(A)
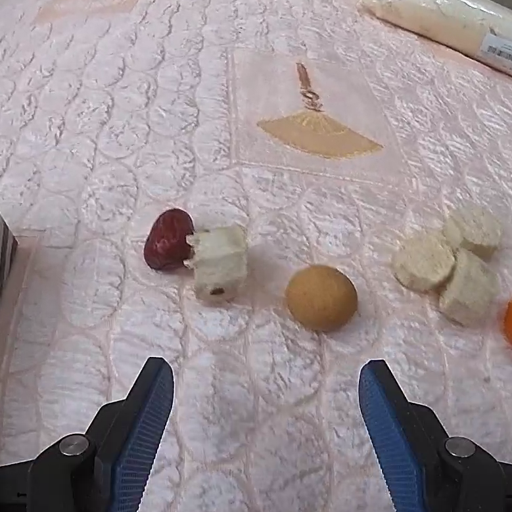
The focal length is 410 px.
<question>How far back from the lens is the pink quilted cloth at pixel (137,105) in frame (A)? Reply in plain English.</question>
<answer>Looking through the camera, the pink quilted cloth at pixel (137,105) in frame (A) is about 8.8 inches away.</answer>
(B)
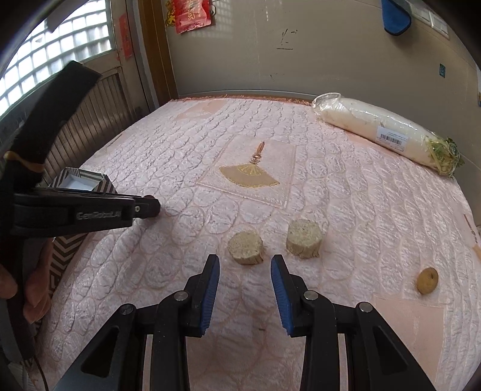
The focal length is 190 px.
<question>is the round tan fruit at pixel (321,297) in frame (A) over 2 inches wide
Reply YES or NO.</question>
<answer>NO</answer>
